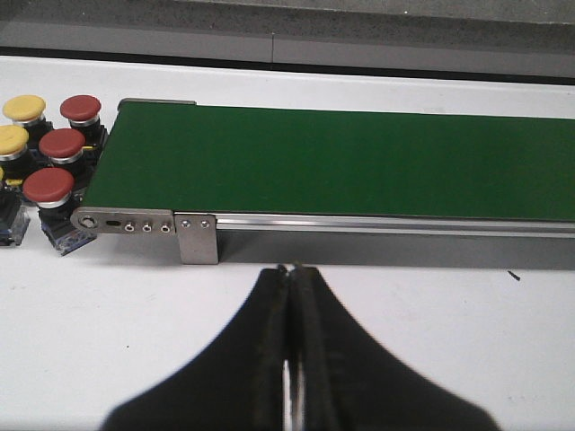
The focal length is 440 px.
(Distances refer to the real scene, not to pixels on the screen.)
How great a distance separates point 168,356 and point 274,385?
1.015 feet

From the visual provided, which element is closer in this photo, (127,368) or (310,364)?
(310,364)

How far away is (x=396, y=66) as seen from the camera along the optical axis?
65.8 cm

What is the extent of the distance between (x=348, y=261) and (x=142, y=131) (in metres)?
0.235

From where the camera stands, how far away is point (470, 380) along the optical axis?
13.85 inches

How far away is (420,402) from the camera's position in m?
0.062

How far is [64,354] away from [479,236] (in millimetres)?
357

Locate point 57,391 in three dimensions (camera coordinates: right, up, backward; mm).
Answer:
(-169, -143, -326)

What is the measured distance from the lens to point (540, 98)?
0.644 metres

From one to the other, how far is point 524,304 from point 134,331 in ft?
1.119

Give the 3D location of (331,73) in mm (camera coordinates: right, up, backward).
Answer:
(64, 184, -662)

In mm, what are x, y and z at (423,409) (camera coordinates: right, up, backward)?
(18, -29, -60)

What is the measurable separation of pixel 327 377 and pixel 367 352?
1.1 centimetres

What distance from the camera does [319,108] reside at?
0.594 meters

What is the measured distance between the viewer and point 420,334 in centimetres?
37.6

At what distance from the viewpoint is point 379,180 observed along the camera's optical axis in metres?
0.401

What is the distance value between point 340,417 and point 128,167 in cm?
36.6

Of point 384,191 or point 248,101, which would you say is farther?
point 248,101

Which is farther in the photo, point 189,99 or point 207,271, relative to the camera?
point 189,99

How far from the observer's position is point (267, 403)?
0.063m

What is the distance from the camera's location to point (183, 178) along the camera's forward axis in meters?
0.387

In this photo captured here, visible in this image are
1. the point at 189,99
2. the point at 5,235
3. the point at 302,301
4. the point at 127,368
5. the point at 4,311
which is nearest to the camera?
the point at 302,301

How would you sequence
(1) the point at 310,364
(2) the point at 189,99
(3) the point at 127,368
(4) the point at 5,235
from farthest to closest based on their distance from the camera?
(2) the point at 189,99
(4) the point at 5,235
(3) the point at 127,368
(1) the point at 310,364
